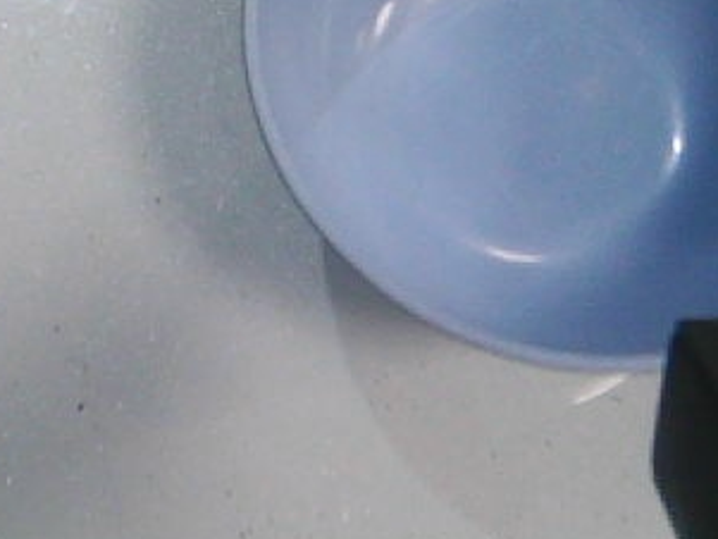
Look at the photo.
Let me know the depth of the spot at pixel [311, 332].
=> 10.7 inches
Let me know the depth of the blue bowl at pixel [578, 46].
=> 11.2 inches
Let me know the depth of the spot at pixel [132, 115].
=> 11.0 inches
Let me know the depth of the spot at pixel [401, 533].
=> 10.3 inches
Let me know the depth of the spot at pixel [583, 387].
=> 10.7 inches
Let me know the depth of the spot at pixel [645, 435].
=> 10.6 inches
